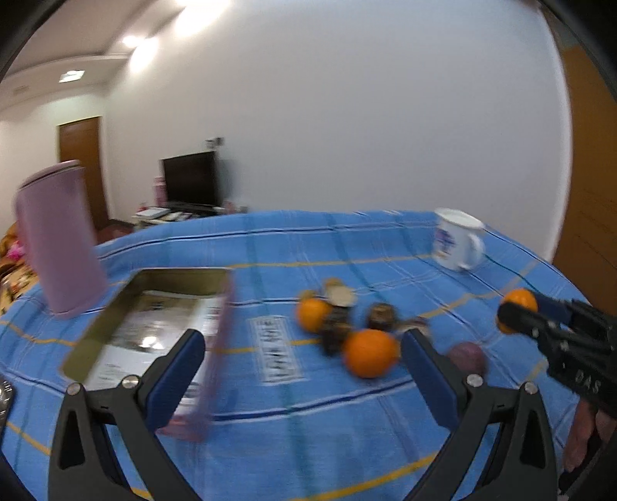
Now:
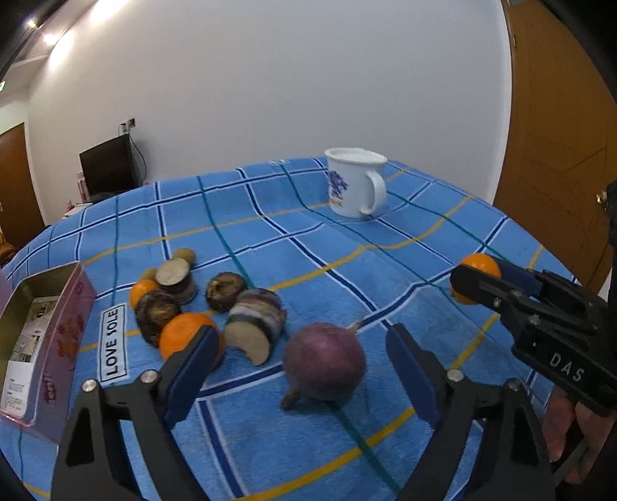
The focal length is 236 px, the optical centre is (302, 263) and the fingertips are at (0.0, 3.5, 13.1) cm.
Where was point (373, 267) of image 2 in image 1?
[478, 311]
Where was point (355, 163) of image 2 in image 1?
[462, 226]
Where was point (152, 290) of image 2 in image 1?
[331, 309]
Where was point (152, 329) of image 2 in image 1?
[332, 340]
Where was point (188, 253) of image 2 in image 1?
[339, 281]
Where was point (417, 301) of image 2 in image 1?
[506, 337]
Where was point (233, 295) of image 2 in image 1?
[392, 320]
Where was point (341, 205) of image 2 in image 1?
[445, 259]
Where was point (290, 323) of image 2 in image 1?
[435, 344]
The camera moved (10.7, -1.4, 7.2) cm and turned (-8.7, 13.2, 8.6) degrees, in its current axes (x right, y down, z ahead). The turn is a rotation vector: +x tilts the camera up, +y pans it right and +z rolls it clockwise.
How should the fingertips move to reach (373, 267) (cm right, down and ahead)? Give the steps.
Same point in image 1: (478, 311)
Lens distortion: too large to triangulate
Depth ≈ 23.8 cm
Right of the camera ≈ 7.4 cm
Down from the camera ≈ 0.4 cm
Offset = (right, down, depth) − fingertips = (7.4, 0.4, 23.8) − (0.0, 3.5, 13.1) = (7.4, -3.1, 10.7) cm
Between the fingers? no
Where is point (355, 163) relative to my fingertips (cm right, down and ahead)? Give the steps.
Same point in image 1: (462, 226)
Lens distortion: too large to triangulate
Depth ≈ 30.3 cm
Right of the camera ≈ 7.4 cm
Down from the camera ≈ -13.9 cm
Offset = (right, down, depth) − fingertips = (7.4, -13.9, 30.3) − (0.0, 3.5, 13.1) = (7.4, -17.4, 17.2) cm
Between the fingers? no
